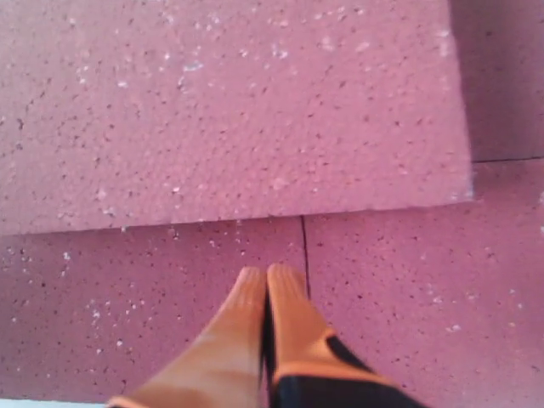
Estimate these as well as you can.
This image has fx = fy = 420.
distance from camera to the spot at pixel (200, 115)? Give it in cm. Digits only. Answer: 17.0
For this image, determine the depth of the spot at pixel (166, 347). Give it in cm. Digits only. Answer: 22.3
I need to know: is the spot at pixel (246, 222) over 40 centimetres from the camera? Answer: no
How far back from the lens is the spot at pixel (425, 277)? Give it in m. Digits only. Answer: 0.205
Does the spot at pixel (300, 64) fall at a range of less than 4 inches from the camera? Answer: no
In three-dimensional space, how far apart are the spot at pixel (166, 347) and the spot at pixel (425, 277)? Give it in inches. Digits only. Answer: 5.4
